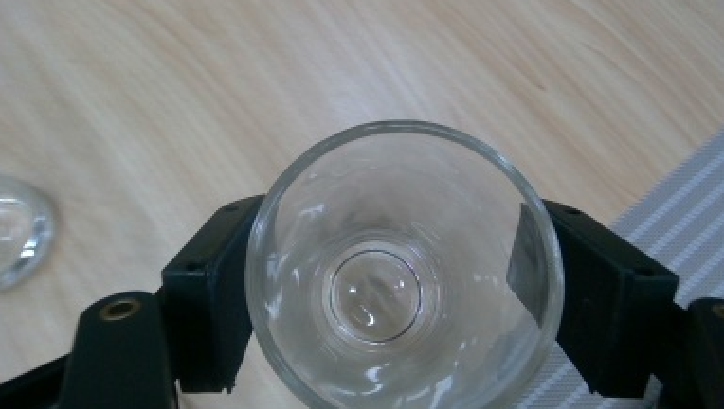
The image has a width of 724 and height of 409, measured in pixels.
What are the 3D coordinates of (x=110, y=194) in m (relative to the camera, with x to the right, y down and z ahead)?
(-0.136, -0.006, 0.219)

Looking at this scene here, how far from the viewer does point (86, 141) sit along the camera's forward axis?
0.742ft

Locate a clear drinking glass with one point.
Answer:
(404, 283)

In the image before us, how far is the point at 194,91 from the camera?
24.0 centimetres

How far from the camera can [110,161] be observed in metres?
0.224

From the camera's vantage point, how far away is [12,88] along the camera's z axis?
0.757 feet

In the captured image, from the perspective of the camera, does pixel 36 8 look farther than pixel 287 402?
Yes

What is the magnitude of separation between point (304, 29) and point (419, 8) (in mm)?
77

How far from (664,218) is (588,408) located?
118 mm

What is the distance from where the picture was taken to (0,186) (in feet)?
0.700

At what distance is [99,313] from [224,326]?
0.067 ft

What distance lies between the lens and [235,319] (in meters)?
0.081

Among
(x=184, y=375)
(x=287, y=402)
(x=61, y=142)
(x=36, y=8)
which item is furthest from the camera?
(x=36, y=8)

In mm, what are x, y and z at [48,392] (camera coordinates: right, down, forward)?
(-48, 29, 62)

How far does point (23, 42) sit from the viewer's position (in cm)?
23.9

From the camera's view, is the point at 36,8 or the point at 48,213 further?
the point at 36,8

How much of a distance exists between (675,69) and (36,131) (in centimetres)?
39.3

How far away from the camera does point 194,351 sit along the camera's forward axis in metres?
0.073
